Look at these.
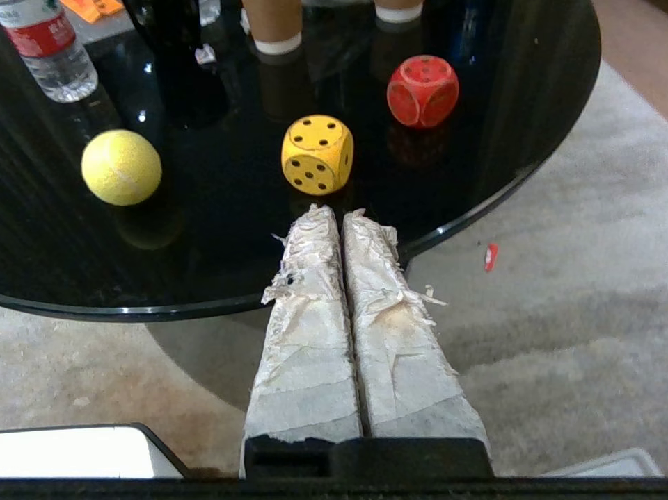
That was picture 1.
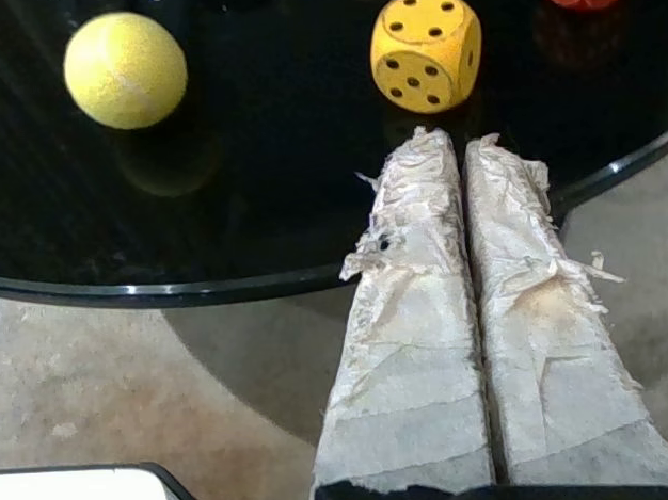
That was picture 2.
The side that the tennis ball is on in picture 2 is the left.
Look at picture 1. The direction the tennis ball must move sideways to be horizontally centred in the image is right.
